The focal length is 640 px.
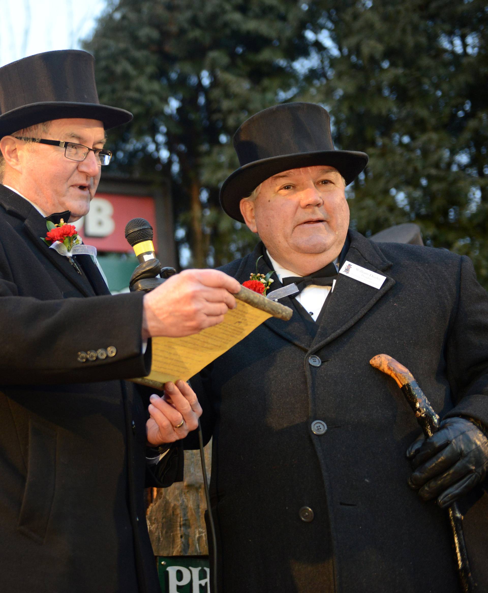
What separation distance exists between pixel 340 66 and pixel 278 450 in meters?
6.30

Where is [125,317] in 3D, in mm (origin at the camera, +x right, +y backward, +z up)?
(-312, -1676, -55)

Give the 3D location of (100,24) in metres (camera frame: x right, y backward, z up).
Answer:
(-2.01, -8.89, 3.81)

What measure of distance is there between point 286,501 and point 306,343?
0.64 meters

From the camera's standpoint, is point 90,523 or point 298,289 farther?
point 298,289

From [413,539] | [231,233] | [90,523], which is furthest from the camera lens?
[231,233]

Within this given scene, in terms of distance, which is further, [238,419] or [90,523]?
[238,419]

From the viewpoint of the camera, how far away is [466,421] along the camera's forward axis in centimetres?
240

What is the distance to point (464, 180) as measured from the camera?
22.4ft

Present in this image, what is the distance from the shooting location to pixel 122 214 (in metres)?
8.91

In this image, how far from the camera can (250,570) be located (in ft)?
8.00

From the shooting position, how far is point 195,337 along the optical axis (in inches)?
73.9

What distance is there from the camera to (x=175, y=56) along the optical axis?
29.8 feet

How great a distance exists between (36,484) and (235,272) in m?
1.62

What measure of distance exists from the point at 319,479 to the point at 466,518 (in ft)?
1.87

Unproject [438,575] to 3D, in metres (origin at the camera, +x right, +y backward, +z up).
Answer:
(0.70, -2.30, -1.01)

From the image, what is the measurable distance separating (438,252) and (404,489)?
1.13 meters

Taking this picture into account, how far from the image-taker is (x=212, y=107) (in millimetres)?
8430

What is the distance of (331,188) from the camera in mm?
3033

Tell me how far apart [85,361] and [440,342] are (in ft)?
5.21

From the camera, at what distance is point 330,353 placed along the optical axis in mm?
2604

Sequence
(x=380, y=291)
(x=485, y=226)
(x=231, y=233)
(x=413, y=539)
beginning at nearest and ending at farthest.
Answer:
(x=413, y=539) < (x=380, y=291) < (x=485, y=226) < (x=231, y=233)

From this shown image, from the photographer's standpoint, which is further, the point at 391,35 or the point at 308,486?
the point at 391,35
